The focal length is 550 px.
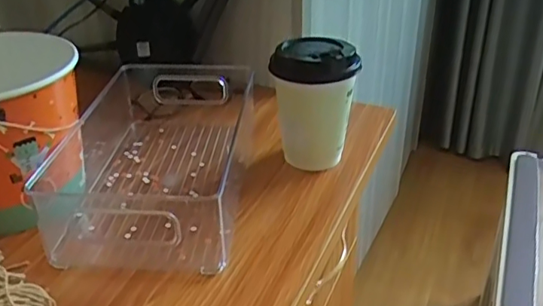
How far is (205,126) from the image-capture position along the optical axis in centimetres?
63.9

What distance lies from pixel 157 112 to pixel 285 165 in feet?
0.606

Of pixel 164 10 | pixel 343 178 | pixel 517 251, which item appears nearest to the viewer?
pixel 343 178

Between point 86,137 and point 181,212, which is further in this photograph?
point 86,137

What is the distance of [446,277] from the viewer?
142.0 cm

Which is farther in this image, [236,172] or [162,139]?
[162,139]

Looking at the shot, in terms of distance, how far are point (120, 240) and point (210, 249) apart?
83mm

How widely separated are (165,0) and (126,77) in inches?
5.70

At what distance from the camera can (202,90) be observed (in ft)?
2.311

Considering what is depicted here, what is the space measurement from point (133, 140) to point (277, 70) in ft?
0.649

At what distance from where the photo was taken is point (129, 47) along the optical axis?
74.3 centimetres

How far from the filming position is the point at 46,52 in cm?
50.4

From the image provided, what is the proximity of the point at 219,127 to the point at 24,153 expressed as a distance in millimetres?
237

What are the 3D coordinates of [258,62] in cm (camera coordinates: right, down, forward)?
(-1.7, -12.0, 72.7)

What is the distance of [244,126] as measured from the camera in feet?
2.069

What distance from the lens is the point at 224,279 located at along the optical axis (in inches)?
16.81

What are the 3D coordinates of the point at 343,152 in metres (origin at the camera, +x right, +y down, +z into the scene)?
(0.076, 0.000, 0.585)

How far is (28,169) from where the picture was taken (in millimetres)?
455

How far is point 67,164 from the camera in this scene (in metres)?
0.509

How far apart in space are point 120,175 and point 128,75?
6.04 inches

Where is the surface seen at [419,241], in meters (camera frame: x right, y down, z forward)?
(0.389, 0.233, 1.449)

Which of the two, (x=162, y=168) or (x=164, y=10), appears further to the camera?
(x=164, y=10)

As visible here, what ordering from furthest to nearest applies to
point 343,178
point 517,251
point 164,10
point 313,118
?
point 517,251
point 164,10
point 343,178
point 313,118
